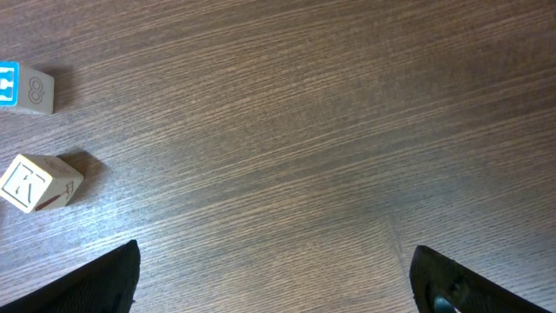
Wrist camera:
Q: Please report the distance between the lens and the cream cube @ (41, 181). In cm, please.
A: 18.5 centimeters
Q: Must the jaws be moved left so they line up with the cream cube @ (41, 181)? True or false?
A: true
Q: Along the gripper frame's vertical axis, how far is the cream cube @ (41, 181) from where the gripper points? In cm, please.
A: down: 2.1 centimeters
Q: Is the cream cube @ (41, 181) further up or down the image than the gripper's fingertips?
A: up
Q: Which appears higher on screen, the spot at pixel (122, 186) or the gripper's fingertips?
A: the spot at pixel (122, 186)
